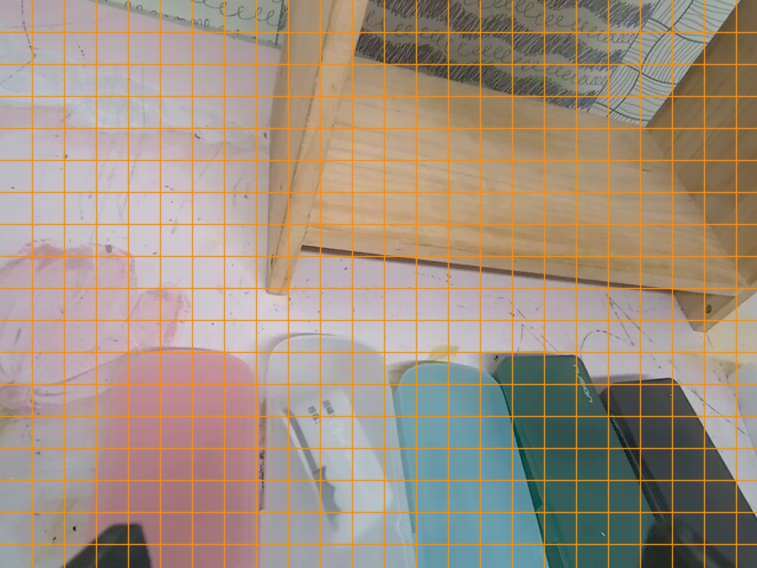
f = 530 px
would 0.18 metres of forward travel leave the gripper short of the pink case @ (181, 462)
Nope
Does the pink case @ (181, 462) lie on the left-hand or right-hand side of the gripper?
Left
